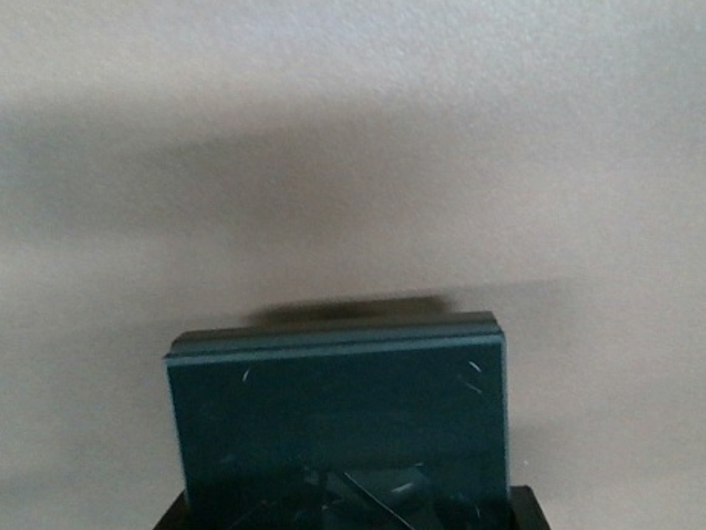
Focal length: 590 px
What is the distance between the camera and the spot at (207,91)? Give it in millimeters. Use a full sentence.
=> Relative to the camera, the spot at (207,91) sits at a depth of 136 millimetres.
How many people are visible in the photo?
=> None are visible
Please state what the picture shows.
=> The picture shows a dark teal, glossy, rectangular object with light scratch-like marks in front of a plain greyish-beige surface.
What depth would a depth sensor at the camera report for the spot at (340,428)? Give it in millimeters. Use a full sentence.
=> As far as I can tell, the spot at (340,428) is 124 millimetres from the camera.
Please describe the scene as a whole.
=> A dark, blue-green object with a shiny, flat face rises from the bottom edge of the view, with black parts visible on either side of its base. Behind it is a pale greyish-beige surface crossed by soft, blurry shadows. The remainder of the view is otherwise plain.
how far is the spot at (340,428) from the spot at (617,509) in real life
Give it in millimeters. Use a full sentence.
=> distance from the spot at (617,509) to the spot at (340,428) is roughly 102 millimetres
